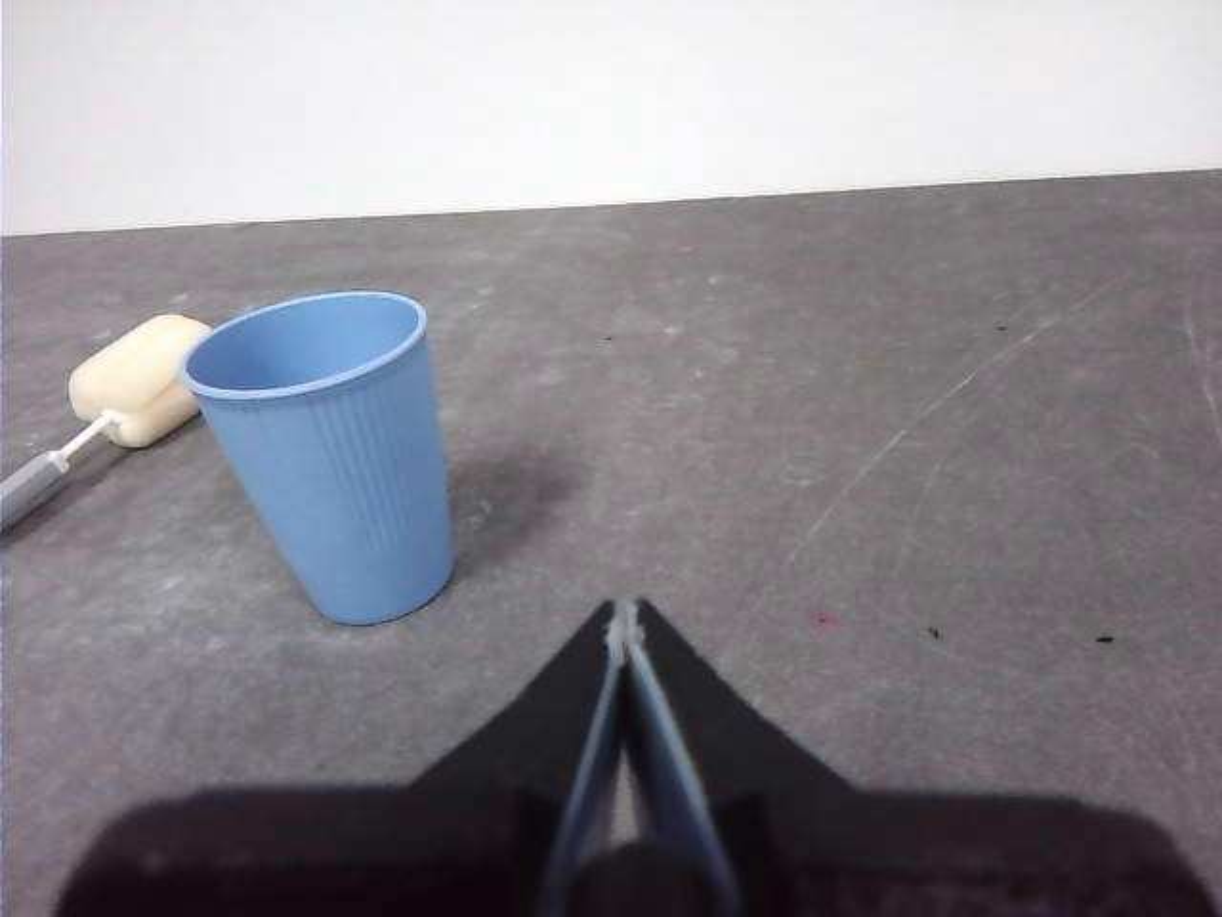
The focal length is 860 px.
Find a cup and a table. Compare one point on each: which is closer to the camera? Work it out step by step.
Cup: at (337, 459), depth ≈ 26.6 cm
Table: at (919, 478), depth ≈ 36.3 cm
Depths: 26.6 < 36.3
Closer: cup
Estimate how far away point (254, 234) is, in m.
0.805
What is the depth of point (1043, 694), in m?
0.263
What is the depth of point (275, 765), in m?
0.273
